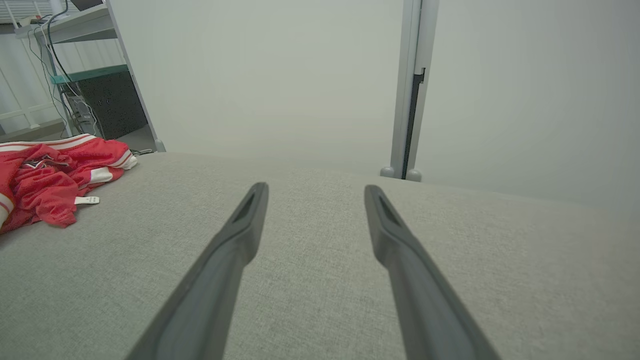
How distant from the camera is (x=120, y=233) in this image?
30.6 cm

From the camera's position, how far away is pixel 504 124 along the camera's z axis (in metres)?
0.536

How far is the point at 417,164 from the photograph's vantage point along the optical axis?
0.662 m

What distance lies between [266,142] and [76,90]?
1728 mm

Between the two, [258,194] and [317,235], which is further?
[317,235]

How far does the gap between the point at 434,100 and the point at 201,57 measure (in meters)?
0.714

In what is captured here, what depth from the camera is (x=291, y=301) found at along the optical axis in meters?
0.211

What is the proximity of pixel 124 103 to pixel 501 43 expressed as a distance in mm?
2396

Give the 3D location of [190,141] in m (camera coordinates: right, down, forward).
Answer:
(-0.521, -0.145, 0.991)

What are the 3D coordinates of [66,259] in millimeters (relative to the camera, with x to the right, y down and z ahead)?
(-294, 97, 271)

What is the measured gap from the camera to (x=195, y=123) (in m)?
0.931

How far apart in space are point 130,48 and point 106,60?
203.3 cm

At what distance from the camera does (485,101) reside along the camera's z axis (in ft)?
1.744

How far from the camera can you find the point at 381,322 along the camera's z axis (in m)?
0.191

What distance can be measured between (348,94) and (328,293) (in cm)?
54.5

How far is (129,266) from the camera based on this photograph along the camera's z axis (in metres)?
0.256

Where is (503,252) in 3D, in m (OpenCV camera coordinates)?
(0.190, 0.078, 0.246)

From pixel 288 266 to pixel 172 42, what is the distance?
2.945 ft

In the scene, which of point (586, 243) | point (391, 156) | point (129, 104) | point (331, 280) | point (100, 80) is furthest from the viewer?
point (129, 104)

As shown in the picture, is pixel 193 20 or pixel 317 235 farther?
pixel 193 20

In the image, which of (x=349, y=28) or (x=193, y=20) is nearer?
(x=349, y=28)

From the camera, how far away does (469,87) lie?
1.749ft

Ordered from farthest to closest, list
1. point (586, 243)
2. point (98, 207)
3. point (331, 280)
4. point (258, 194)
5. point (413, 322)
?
point (98, 207)
point (586, 243)
point (331, 280)
point (258, 194)
point (413, 322)
